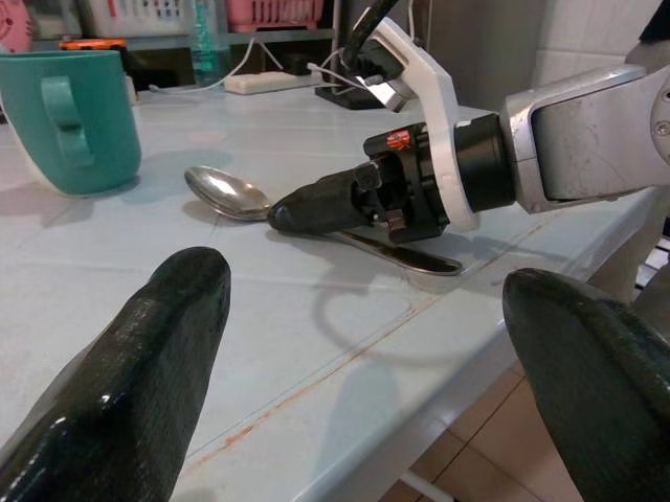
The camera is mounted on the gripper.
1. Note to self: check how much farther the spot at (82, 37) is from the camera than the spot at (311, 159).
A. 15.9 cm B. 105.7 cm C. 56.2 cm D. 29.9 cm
D.
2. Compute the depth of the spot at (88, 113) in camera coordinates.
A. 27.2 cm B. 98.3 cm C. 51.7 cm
A.
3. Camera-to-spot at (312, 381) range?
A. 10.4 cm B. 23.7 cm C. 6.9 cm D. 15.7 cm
D.
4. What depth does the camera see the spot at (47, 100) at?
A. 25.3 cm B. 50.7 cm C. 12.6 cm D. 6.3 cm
A.
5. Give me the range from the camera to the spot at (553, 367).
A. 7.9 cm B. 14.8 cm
A.
